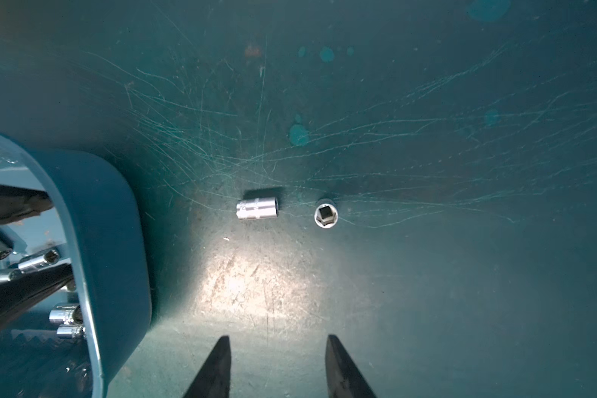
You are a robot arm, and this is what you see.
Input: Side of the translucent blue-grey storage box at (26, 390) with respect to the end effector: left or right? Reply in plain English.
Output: The translucent blue-grey storage box? left.
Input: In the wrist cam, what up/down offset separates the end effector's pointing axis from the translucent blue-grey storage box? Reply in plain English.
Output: Should be 91mm down.
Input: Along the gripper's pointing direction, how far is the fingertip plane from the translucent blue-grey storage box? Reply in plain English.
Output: I'd say 43mm.
